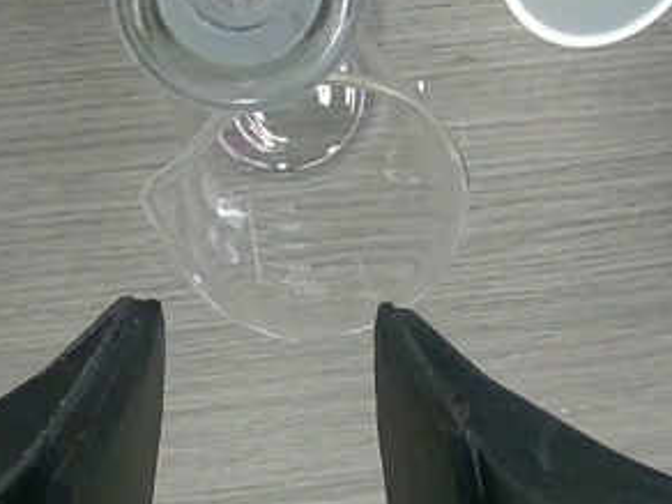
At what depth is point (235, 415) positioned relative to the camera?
280mm

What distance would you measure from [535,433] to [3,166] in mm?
178

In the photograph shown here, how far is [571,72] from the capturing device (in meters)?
0.241

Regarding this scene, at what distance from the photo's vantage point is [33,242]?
0.241m

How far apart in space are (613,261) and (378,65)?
3.82 inches

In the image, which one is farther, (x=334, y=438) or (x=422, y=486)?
(x=334, y=438)

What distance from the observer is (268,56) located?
135 mm

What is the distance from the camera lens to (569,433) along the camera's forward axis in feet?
0.305

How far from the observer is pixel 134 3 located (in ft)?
0.421

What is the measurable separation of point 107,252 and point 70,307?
0.021 m

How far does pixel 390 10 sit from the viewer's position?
0.225 meters

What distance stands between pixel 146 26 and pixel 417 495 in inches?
2.98

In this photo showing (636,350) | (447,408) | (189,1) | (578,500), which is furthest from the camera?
(636,350)

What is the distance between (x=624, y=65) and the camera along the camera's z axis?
0.243 meters

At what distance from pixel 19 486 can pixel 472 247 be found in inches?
7.94

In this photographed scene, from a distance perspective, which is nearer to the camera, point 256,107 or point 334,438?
point 256,107

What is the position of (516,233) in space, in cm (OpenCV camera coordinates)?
(5.2, -0.6, 26.4)

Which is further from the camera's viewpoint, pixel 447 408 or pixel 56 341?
pixel 56 341

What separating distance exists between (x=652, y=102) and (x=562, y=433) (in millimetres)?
180

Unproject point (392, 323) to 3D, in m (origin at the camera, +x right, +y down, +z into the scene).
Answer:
(0.008, 0.010, 0.132)

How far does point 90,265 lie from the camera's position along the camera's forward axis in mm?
247

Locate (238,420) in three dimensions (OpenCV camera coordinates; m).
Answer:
(-0.031, 0.052, 0.281)

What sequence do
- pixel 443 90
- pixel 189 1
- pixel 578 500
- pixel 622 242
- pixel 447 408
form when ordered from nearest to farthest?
pixel 578 500
pixel 447 408
pixel 189 1
pixel 443 90
pixel 622 242
